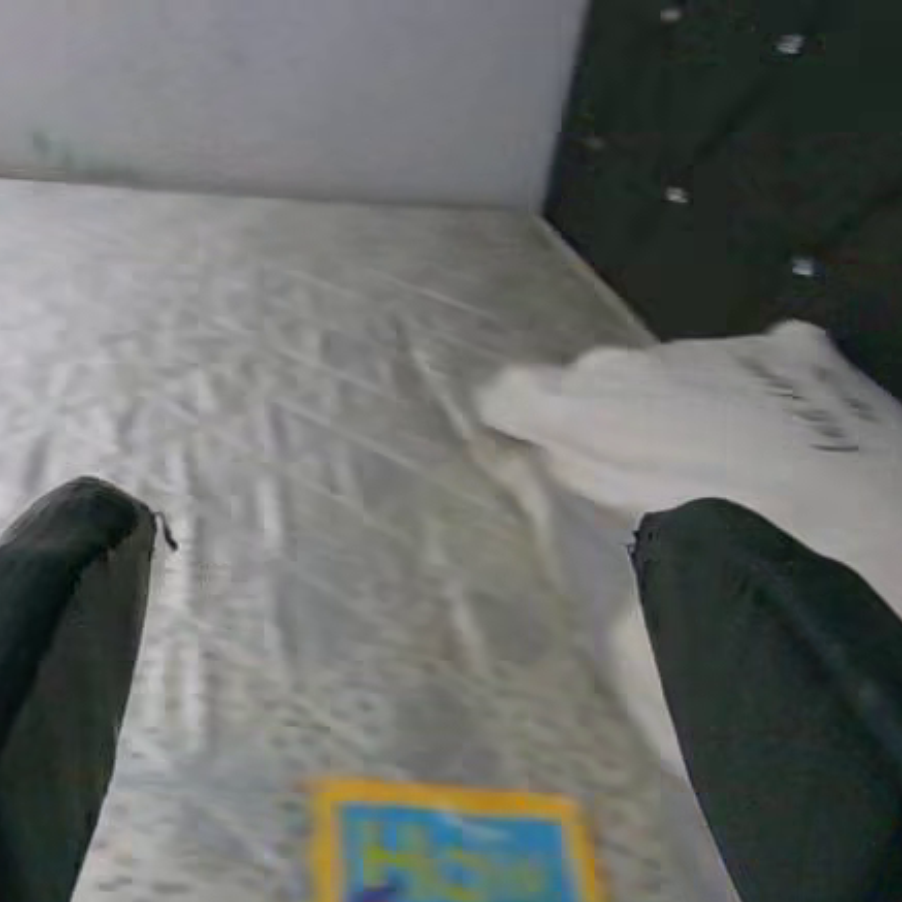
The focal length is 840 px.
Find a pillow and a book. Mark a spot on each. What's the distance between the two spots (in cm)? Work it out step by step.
Pillow: at (768, 424), depth: about 57.9 cm
Book: at (451, 888), depth: about 45.7 cm
Difference in the image plane: about 35.5 cm
Depth difference = 57.9 - 45.7 = 12.2 cm
Distance = sqrt(difference in the image plane^2 + depth difference^2) = sqrt(35.5^2 + 12.2^2) = 37.5 cm
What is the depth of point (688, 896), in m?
0.466
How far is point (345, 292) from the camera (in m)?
1.103
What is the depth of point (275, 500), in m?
0.724
